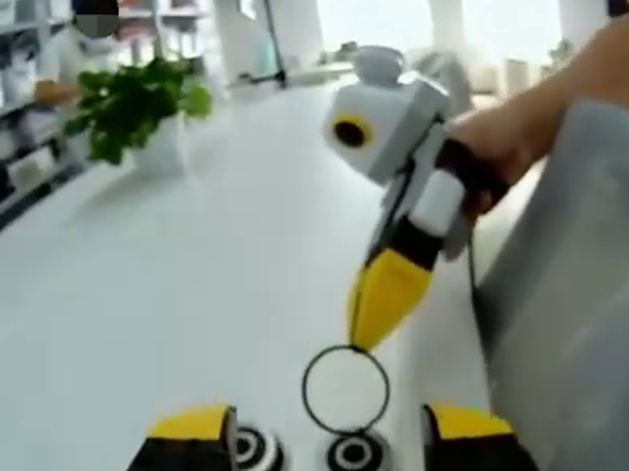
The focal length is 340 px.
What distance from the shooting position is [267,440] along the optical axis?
0.176 metres

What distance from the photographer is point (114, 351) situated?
0.921 feet

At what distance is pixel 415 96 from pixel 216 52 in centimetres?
459.1

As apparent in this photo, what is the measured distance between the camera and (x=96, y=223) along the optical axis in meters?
0.586

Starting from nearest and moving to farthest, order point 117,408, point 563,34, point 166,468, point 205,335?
point 166,468, point 117,408, point 205,335, point 563,34

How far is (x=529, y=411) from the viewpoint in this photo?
173mm

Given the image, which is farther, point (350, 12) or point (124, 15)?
point (350, 12)

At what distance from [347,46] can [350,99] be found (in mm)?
3980

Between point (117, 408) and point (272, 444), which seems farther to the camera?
point (117, 408)

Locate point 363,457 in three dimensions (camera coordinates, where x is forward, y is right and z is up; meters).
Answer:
(0.159, 0.026, -0.121)

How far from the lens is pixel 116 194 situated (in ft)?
2.363

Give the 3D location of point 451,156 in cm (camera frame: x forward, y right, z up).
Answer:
(18.1, 7.7, 4.5)

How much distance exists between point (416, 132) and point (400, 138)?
0.038 ft

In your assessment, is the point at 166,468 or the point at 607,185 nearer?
the point at 166,468

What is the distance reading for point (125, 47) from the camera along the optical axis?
256.3cm

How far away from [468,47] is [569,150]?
16.601 feet

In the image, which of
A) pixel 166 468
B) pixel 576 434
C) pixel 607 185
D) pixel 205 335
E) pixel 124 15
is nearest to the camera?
pixel 166 468

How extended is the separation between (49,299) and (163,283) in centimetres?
20.4

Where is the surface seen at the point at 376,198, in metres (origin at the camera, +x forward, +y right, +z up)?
(0.462, 0.084, 0.050)

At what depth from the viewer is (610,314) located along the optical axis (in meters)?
0.139

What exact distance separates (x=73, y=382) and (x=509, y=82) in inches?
199.34

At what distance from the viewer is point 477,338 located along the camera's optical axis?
9.26 inches

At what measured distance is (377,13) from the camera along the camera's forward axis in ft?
13.391
